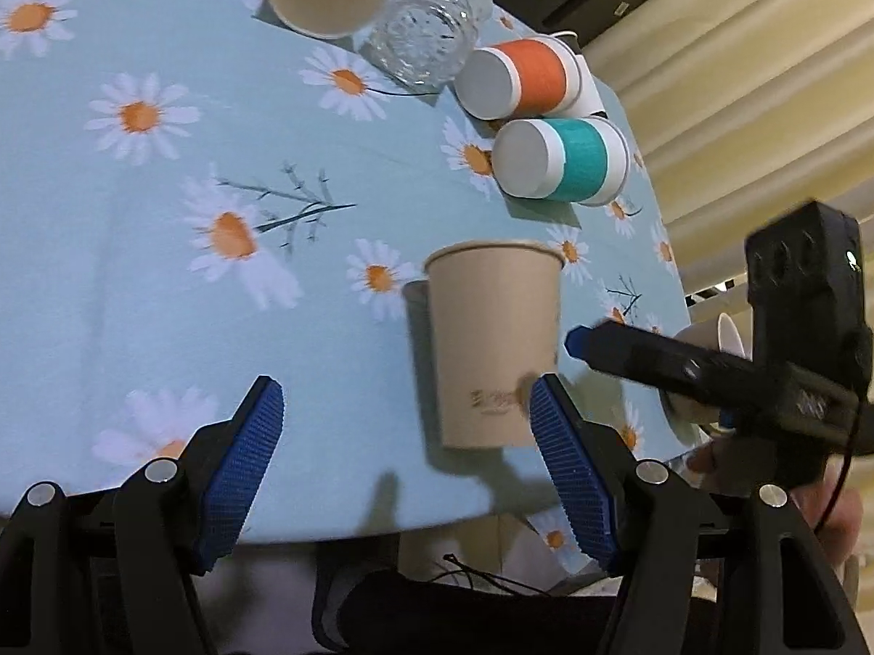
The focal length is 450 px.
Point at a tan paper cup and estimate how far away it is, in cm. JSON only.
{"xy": [493, 297], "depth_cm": 18.1}
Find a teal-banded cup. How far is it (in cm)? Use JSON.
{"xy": [542, 159], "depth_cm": 27.5}
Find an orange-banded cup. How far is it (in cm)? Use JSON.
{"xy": [530, 77], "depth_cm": 29.7}
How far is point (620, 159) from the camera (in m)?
0.307
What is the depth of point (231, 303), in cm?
17.4
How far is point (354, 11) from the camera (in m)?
0.248
